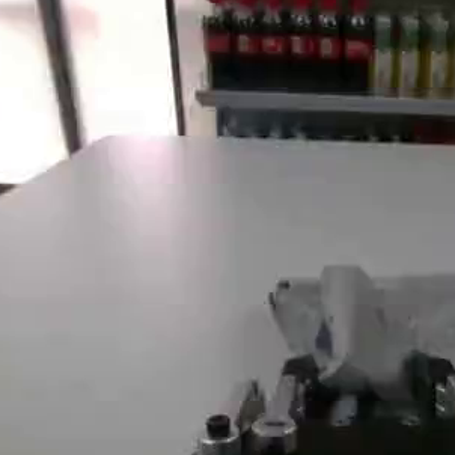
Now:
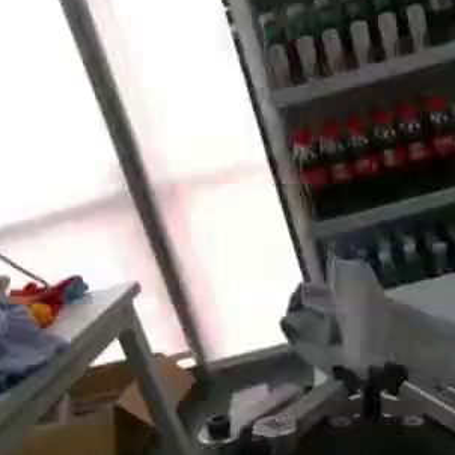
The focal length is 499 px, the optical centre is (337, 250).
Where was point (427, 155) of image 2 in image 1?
[335, 55]
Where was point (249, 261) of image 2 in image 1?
[154, 119]
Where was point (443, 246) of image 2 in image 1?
hidden
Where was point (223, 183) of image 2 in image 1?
[144, 28]
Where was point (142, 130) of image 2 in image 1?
out of view
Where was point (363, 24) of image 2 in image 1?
out of view
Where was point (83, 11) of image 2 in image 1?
out of view
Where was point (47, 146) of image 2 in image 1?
out of view
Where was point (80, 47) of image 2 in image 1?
out of view
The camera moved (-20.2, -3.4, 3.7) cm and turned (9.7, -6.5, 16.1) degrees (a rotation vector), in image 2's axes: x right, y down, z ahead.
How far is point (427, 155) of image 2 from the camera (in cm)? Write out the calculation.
Same point in image 1: (335, 55)
Lens distortion: small
Without the rotation = (335, 55) rotated by (-9.7, 6.5, -16.1) degrees = (350, 146)
Parallax in x = 350 - 427 = -77 px
Pixels from centre = 350 - 337 = 13 px
Depth = (focal length · move right - pixels from centre · move ahead) / parallax = (499 · (-20.2) - 13 · 3.7) / (-77) = (-10079.8 - 48.1) / (-77) = -10127.9 / (-77) = 131.5 cm
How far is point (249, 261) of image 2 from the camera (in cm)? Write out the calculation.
Same point in image 1: (154, 119)
Lens distortion: small
Without the rotation = (154, 119) rotated by (-9.7, 6.5, -16.1) degrees = (203, 253)
Parallax in x = 203 - 249 = -46 px
Pixels from centre = 203 - 337 = -134 px
Depth = (focal length · move right - pixels from centre · move ahead) / parallax = (499 · (-20.2) - (-134) · 3.7) / (-46) = (-10079.8 - (-495.8)) / (-46) = -9584 / (-46) = 208.3 cm
